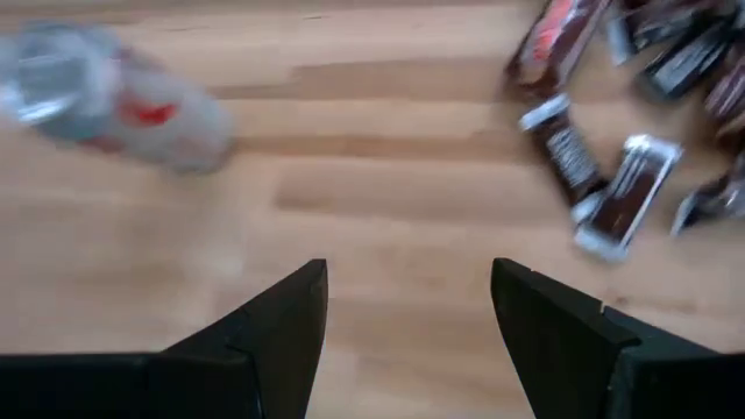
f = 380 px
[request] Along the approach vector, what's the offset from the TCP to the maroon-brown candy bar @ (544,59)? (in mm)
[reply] 162 millimetres or so.
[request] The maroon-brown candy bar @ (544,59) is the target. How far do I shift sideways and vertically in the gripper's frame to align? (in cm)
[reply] The gripper should go 9.4 centimetres right and 6.1 centimetres up.
